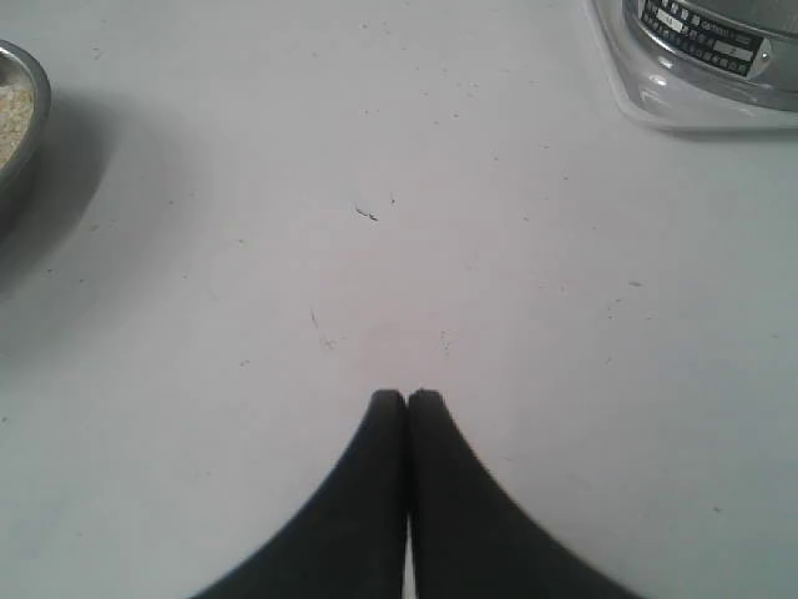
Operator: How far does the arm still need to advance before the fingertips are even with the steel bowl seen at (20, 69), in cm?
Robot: About 27.4 centimeters.
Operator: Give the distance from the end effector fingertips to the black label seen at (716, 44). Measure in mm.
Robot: About 331 millimeters.
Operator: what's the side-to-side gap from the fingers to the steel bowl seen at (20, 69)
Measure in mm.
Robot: 218 millimeters left.
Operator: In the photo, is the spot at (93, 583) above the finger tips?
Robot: No.
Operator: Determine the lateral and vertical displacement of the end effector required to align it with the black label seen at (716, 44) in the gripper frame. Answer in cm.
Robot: 17.8 centimeters right / 6.9 centimeters up.
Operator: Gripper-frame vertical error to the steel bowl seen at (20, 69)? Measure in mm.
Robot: 56 millimeters up.
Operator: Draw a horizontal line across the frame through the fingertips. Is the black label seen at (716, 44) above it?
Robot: Yes.
